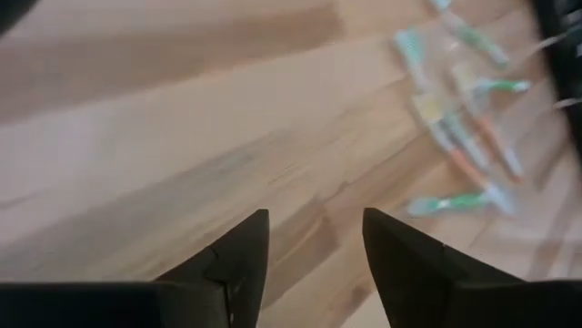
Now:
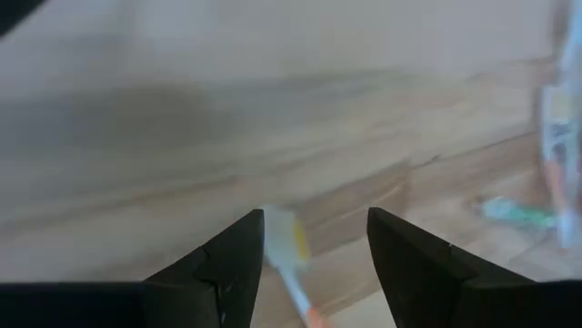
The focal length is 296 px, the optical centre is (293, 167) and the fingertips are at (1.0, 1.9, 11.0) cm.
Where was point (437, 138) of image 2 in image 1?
[338, 168]
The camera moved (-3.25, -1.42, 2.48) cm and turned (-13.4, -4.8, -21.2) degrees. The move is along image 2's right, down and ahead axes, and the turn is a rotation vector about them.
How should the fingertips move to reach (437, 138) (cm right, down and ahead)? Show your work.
Match in image 1: (338, 168)
Lens distortion: small
Without the rotation = (338, 168) rotated by (13.4, 4.8, 21.2) degrees = (374, 120)
Parallax in x = 374 − 437 = -63 px
Pixels from centre = 374 − 293 = 81 px
Depth = (focal length × move right − pixels from centre × move ahead) ÷ parallax = (296 × (-3.25) − 81 × 2.48) ÷ (-63) = (-962 − 200.88) ÷ (-63) = -1162.88 ÷ (-63) = 18.5 cm
Right of the camera = (x − centre x) × depth ÷ focal length = (437 − 293) × 18.5 ÷ 296 = 9.0 cm
Down from the camera = (y − centre y) × depth ÷ focal length = (138 − 167) × 18.5 ÷ 296 = -1.8 cm
Offset = (right, down, depth) − fingertips = (9.0, -1.8, 18.5) − (1.0, 1.9, 11.0) = (8.0, -3.7, 7.5) cm
If I closed now, would that point be between the fingertips? no
